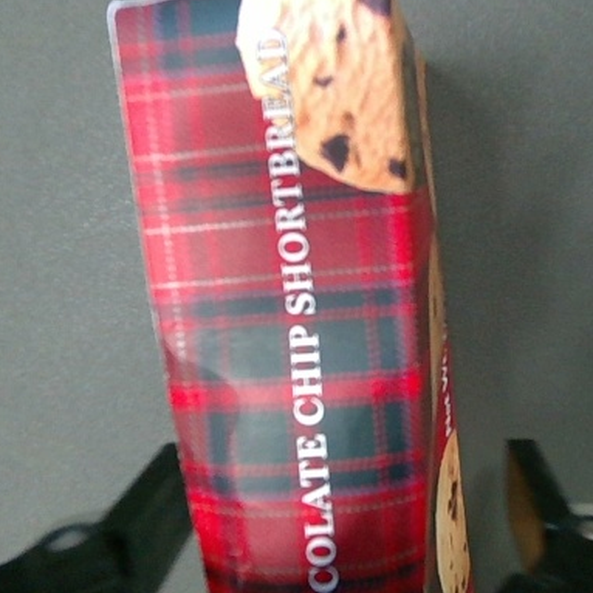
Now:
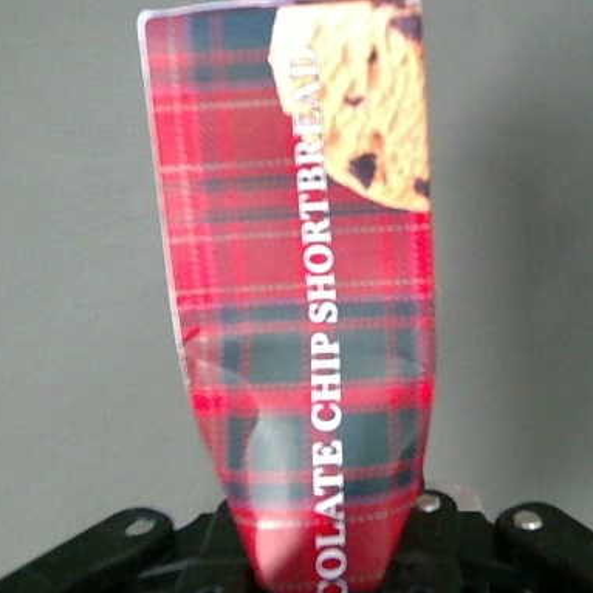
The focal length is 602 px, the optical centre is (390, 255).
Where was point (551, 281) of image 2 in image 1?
hidden
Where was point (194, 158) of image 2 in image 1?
moved
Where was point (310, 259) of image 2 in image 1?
moved
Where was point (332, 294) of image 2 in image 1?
moved
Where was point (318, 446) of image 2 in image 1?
moved
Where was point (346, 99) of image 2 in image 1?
moved
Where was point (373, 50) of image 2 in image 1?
moved
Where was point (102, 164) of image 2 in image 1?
out of view
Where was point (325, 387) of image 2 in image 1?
moved
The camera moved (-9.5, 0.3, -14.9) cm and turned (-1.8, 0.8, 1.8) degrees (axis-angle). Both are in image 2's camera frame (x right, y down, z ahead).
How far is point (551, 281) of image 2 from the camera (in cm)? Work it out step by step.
Same point in image 1: hidden, so can't triangulate
Estimated depth ≈ 32.3 cm
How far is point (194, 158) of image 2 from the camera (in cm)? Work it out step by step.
Same point in image 1: it moved, so can't triangulate
Estimated depth ≈ 8.2 cm
